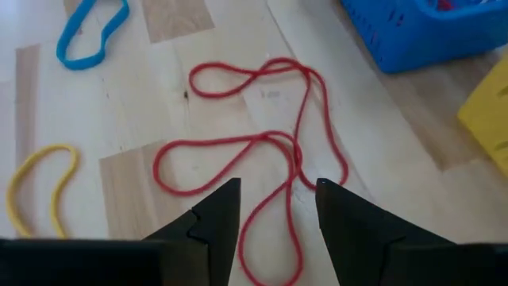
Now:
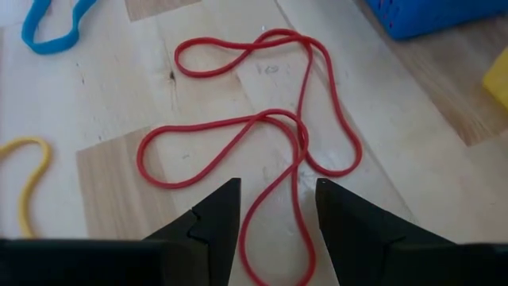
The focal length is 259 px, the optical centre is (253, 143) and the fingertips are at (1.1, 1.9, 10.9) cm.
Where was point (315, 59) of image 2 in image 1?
[313, 87]
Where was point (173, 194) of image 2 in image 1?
[183, 200]
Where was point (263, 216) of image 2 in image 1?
[260, 224]
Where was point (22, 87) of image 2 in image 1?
[54, 99]
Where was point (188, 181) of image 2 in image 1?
[196, 190]
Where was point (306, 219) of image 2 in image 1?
[297, 229]
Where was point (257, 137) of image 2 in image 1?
[258, 154]
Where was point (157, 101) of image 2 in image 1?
[172, 117]
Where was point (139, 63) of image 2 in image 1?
[157, 82]
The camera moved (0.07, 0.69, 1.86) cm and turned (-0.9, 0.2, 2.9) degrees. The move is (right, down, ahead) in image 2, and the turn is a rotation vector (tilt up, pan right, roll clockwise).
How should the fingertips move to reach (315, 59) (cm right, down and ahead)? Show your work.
Same point in image 1: (313, 87)
Lens distortion: small
Corrected for the turn = (313, 87) rotated by (0.9, -0.2, -2.9) degrees = (309, 80)
Disparity in y = 80 - 59 = 21 px
Pixels from centre = 80 - 143 = -63 px
Depth = (focal length * move down - pixels from centre * move ahead) / disparity = (259 * 0.69 - (-63) * 1.86) / 21 = (178.71 - (-117.18)) / 21 = 295.89 / 21 = 14.1 cm
Right of the camera = (x - centre x) * depth / focal length = (315 - 253) * 14.1 / 259 = 3.4 cm
Down from the camera = (y - centre y) * depth / focal length = (59 - 143) * 14.1 / 259 = -4.6 cm
Offset = (right, down, depth) - fingertips = (3.4, -4.6, 14.1) - (1.1, 1.9, 10.9) = (2.3, -6.5, 3.2) cm
Would closing now pinch that exact spot? no
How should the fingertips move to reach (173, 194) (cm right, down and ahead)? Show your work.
Same point in image 1: (183, 200)
Lens distortion: small
Corrected for the turn = (183, 200) rotated by (0.9, -0.2, -2.9) degrees = (185, 199)
Disparity in x = 185 - 173 = 12 px
Pixels from centre = 185 - 253 = -68 px
Depth = (focal length * move right - pixels from centre * move ahead) / disparity = (259 * 0.07 - (-68) * 1.86) / 12 = (18.13 - (-126.48)) / 12 = 144.61 / 12 = 12.1 cm
Right of the camera = (x - centre x) * depth / focal length = (173 - 253) * 12.1 / 259 = -3.7 cm
Down from the camera = (y - centre y) * depth / focal length = (194 - 143) * 12.1 / 259 = 2.4 cm
Offset = (right, down, depth) - fingertips = (-3.7, 2.4, 12.1) - (1.1, 1.9, 10.9) = (-4.8, 0.5, 1.2) cm
Would closing now pinch that exact spot? maybe
